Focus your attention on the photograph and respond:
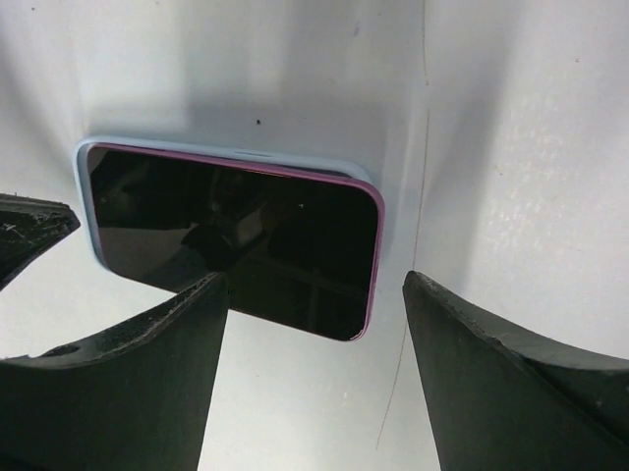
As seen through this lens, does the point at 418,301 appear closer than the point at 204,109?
Yes

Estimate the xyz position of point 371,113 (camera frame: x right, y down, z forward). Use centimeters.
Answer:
(2.2, -5.0, 16.1)

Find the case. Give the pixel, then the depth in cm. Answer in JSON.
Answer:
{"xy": [86, 187], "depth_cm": 20.3}

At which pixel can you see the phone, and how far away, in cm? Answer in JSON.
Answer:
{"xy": [237, 236], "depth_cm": 18.6}

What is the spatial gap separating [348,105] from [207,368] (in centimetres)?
11.5

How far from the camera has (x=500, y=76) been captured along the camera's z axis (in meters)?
0.144

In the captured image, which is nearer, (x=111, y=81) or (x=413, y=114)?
(x=413, y=114)

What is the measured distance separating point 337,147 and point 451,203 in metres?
0.055

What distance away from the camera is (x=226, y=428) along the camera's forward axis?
0.851ft

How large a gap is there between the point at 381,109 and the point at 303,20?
48 millimetres

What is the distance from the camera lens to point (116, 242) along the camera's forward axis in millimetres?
211

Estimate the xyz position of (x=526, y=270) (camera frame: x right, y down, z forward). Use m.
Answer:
(0.089, 0.016, 0.166)

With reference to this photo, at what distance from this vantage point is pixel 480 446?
83 mm

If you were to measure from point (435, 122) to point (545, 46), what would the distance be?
0.044 m

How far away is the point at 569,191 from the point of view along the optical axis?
0.494 feet

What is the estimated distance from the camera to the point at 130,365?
0.074 meters

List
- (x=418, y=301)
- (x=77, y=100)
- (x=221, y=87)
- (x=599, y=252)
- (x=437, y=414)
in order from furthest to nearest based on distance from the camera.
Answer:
(x=77, y=100), (x=221, y=87), (x=599, y=252), (x=418, y=301), (x=437, y=414)

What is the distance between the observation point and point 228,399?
248 millimetres

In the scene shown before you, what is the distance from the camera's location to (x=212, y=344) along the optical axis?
0.129m
